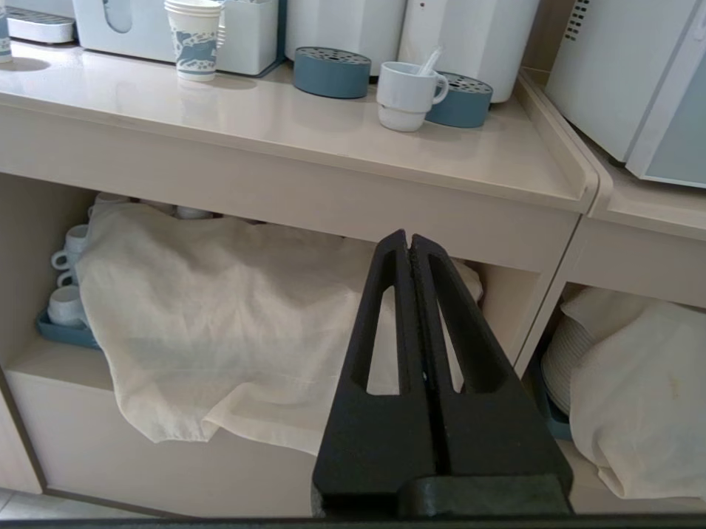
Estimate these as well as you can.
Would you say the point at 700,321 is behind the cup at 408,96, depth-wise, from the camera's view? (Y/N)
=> Y
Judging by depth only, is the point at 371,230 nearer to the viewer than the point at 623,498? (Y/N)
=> Y
